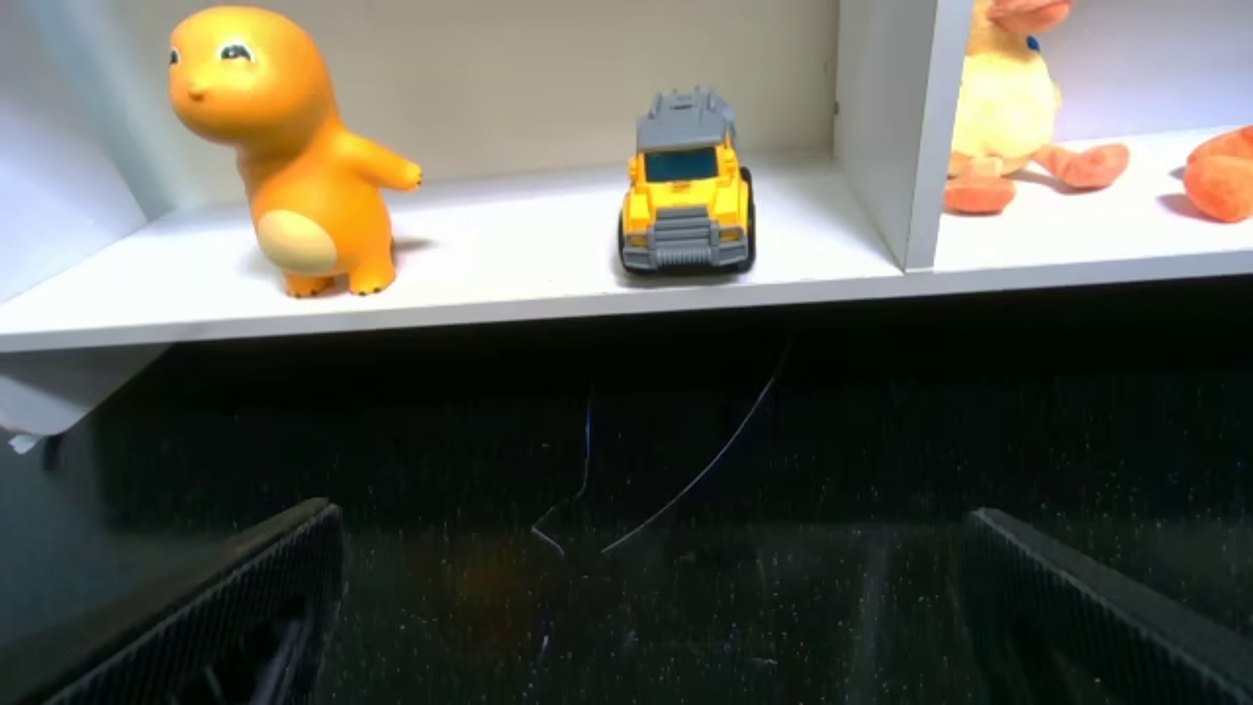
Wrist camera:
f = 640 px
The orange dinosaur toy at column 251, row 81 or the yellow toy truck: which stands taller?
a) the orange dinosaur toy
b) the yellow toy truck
a
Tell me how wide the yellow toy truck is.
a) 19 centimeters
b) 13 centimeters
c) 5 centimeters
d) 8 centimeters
c
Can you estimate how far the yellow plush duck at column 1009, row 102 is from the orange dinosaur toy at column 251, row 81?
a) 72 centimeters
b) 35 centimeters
b
